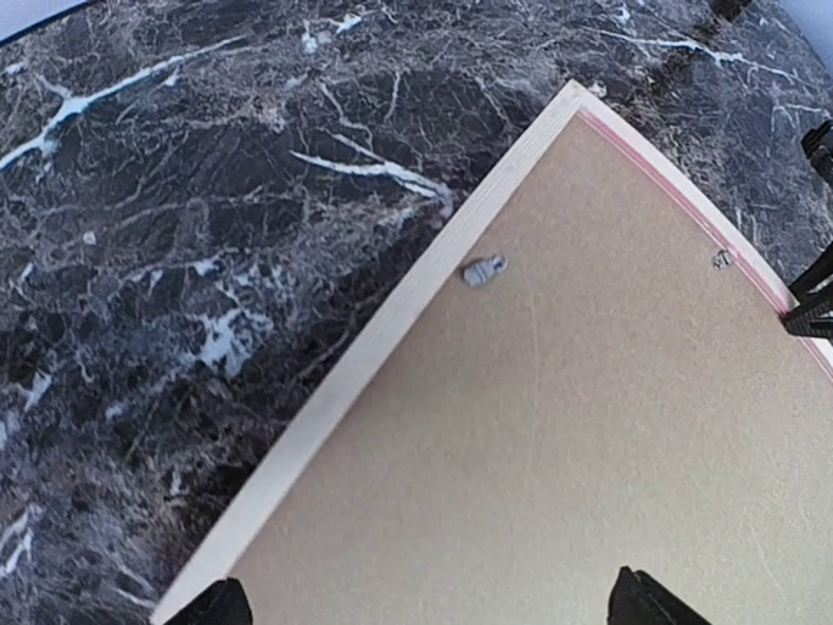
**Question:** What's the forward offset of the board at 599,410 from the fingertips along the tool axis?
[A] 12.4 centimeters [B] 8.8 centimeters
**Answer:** [A]

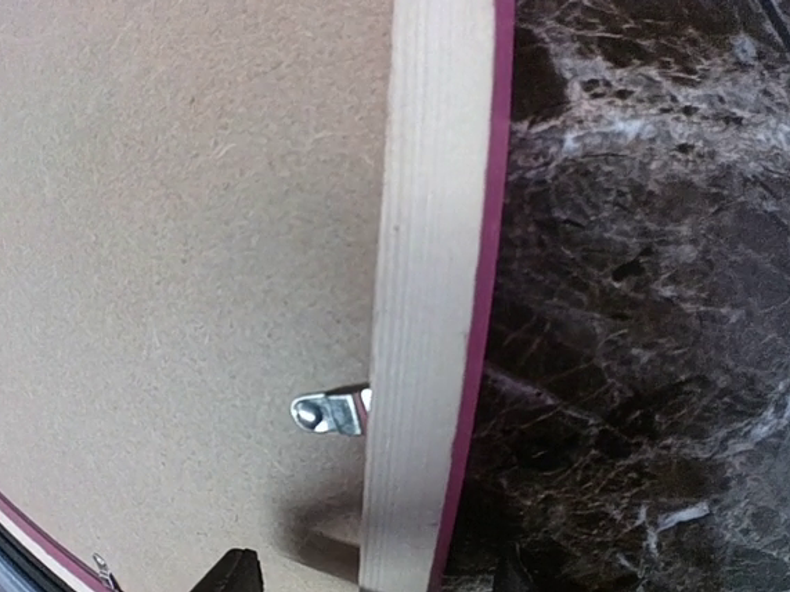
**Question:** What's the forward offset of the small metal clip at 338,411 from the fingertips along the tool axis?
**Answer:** 1.3 centimeters

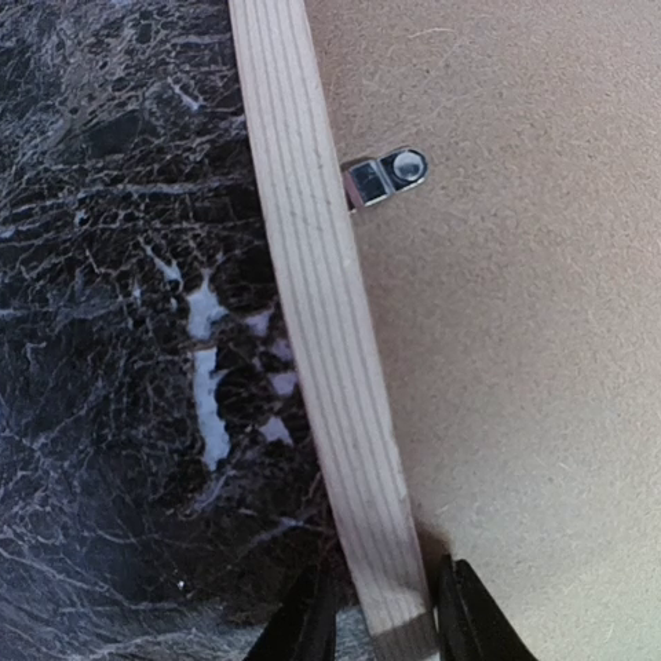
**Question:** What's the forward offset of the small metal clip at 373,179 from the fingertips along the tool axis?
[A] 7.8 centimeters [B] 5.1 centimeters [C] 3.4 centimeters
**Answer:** [C]

